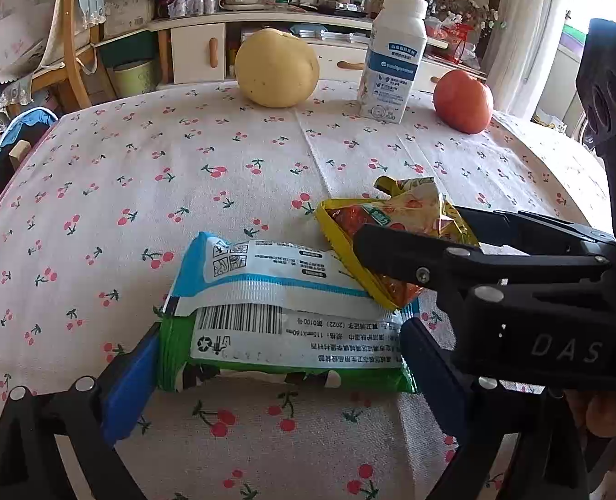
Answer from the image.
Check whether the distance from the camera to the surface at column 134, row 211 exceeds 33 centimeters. No
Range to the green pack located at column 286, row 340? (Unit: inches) Roughly 3.8 inches from the viewpoint.
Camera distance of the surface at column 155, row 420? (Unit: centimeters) Somewhere near 8.8 centimeters.
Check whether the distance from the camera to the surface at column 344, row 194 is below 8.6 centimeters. No
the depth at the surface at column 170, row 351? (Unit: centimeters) The camera is 8.9 centimeters from the surface at column 170, row 351.
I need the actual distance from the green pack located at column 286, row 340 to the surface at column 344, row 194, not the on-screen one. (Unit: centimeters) Around 11.4 centimeters, point to point.
